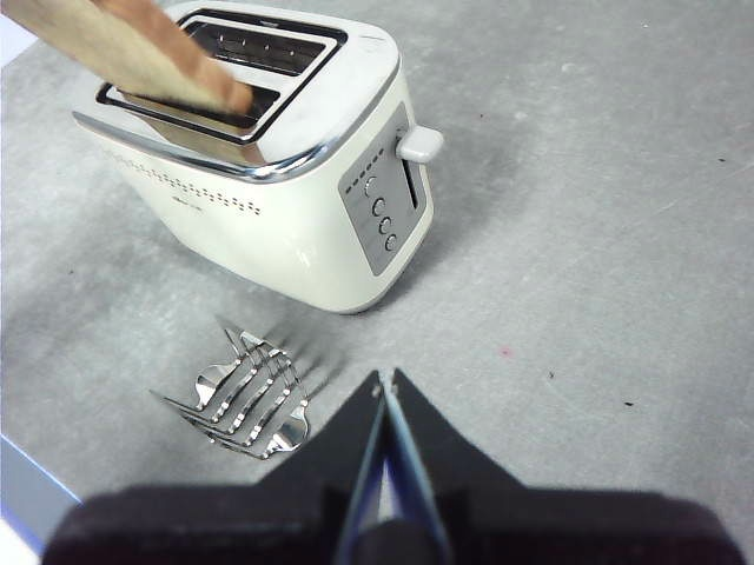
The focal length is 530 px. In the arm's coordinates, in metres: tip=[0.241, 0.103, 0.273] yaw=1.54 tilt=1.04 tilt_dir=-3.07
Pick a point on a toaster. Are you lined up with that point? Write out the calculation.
Toaster: at (295, 200)
Spot straight below the gripper: below the picture
Error right in the picture ≈ -0.075 m
Error up in the picture ≈ 0.184 m
Picture right, in the arm's axes = (cos(yaw), sin(yaw)) = (cos(1.54), sin(1.54)) = (0.031, 1.000)
Picture up, in the arm's axes = (-sin(yaw), cos(yaw)) = (-1.000, 0.031)
Move = error right · picture right + error up · picture up = -0.075 · (0.031, 1.000) + 0.184 · (-1.000, 0.031) = (-0.186, -0.069) m
Target = tip + move = (0.241, 0.103) + (-0.186, -0.069) = (0.055, 0.034) m
Length of the move = √((-0.186)² + (-0.069)²) = 0.198 m
Lined up (within 0.02 m)? 0.198 ≥ 0.02, so no
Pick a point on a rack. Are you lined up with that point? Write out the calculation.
Rack: at (247, 401)
Spot straight below the gripper: below the picture
Error right in the picture ≈ -0.154 m
Error up in the picture ≈ 0.130 m
Picture right, in the arm's axes = (cos(yaw), sin(yaw)) = (cos(1.54), sin(1.54)) = (0.031, 1.000)
Picture up, in the arm's axes = (-sin(yaw), cos(yaw)) = (-1.000, 0.031)
Move = error right · picture right + error up · picture up = -0.154 · (0.031, 1.000) + 0.130 · (-1.000, 0.031) = (-0.135, -0.150) m
Target = tip + move = (0.241, 0.103) + (-0.135, -0.150) = (0.106, -0.047) m
Length of the move = √((-0.135)² + (-0.150)²) = 0.202 m
Lined up (within 0.02 m)? 0.202 ≥ 0.02, so no
